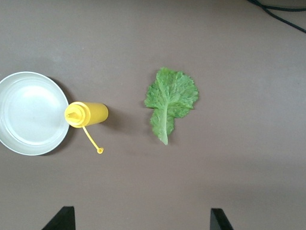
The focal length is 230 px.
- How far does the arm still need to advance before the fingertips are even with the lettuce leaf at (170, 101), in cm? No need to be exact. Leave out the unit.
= 38
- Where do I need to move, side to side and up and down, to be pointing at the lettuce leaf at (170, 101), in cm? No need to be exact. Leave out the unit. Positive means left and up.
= [-4, 8]
